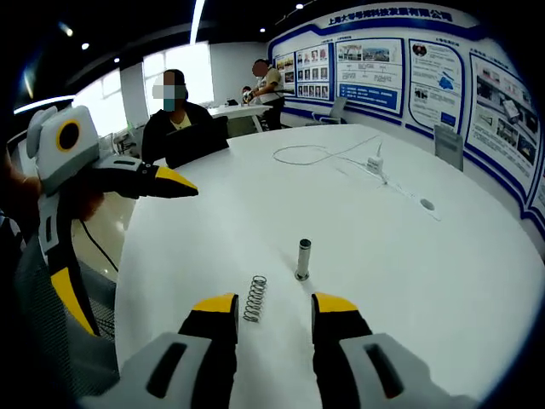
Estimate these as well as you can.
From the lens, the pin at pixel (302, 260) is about 17 cm away.
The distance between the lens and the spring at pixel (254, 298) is 18 cm.
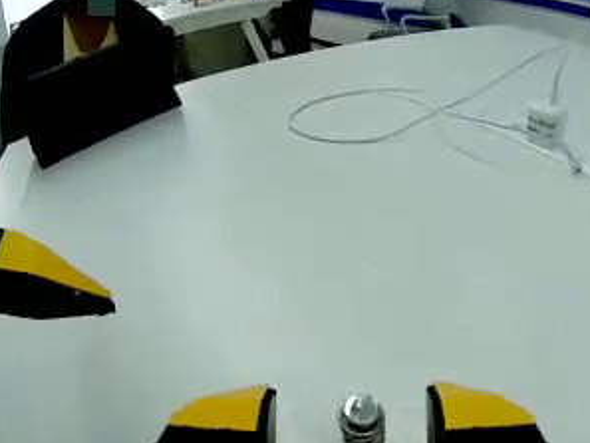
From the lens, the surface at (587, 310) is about 20 cm away.
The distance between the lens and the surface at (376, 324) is 22 cm.
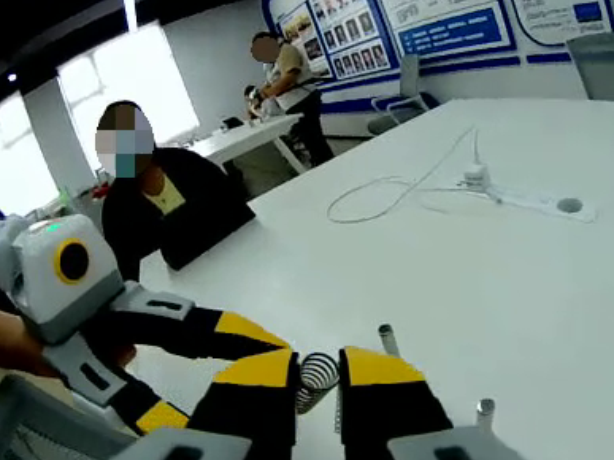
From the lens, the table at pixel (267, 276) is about 52 cm away.
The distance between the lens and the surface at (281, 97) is 260 cm.
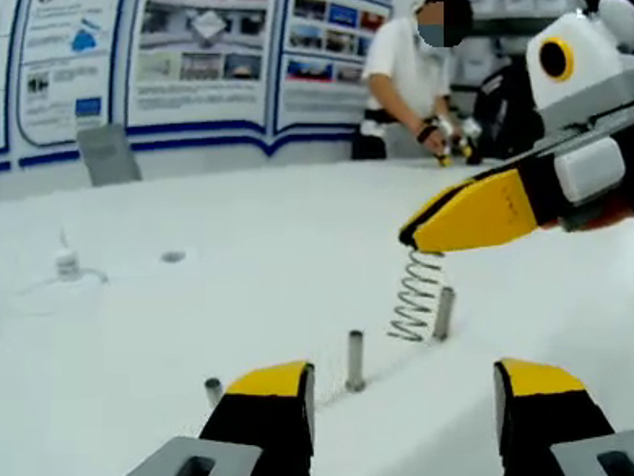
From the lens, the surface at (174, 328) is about 34 cm away.
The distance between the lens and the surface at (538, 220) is 12 cm.
